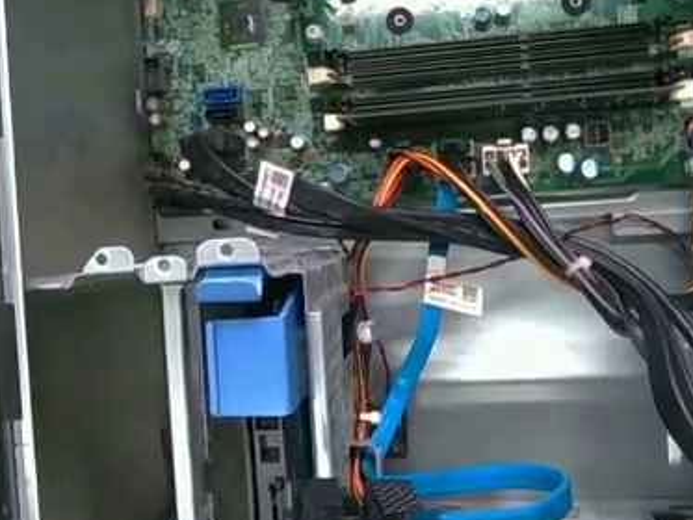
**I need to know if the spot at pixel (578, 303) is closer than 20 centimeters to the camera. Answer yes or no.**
no

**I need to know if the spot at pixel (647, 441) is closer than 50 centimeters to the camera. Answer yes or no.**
yes

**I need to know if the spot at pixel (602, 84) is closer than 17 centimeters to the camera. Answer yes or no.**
no

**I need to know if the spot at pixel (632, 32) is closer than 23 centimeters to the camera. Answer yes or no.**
no

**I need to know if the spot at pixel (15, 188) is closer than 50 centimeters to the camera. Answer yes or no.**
yes

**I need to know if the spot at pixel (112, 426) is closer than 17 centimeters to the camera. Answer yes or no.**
no

